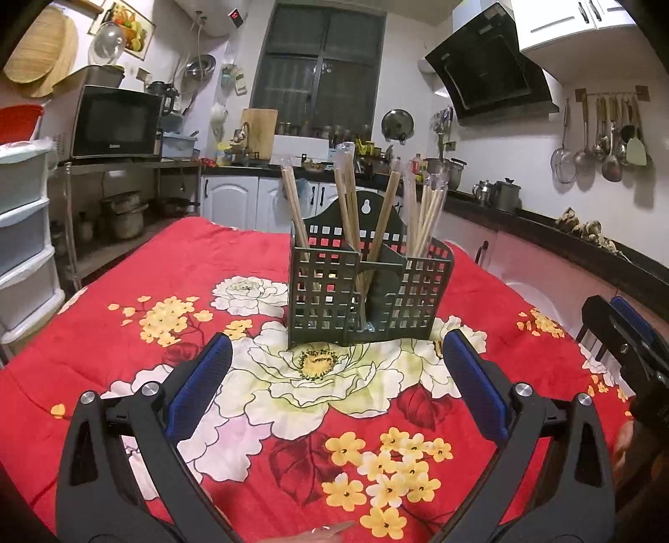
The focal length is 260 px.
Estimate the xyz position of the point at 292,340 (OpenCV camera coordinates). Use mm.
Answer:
(-42, 76, 256)

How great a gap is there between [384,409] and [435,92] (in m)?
2.582

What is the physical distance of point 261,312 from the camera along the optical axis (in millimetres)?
300

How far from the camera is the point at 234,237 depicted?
56.6 centimetres

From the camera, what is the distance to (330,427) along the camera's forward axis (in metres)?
0.166

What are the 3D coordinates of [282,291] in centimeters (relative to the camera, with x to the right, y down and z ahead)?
(-7.2, 3.5, 35.6)

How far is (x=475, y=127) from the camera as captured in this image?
54.19 inches

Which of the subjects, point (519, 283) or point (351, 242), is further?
point (519, 283)

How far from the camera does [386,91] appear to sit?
75.40 inches

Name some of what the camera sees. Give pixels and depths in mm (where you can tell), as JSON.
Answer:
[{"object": "microwave", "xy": [114, 123]}, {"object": "red floral tablecloth", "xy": [125, 317], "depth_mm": 228}, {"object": "dark green lattice utensil holder", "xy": [368, 292], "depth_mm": 277}]

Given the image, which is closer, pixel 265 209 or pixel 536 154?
pixel 536 154

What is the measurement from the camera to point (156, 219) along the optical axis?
1.222m

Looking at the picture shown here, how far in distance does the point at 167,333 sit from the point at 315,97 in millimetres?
2409

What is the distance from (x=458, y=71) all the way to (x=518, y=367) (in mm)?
1697

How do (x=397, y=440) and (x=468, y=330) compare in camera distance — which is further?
(x=468, y=330)

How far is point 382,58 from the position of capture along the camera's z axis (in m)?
1.797

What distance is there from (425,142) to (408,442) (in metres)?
2.416

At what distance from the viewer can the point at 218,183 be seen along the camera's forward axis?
1.568m
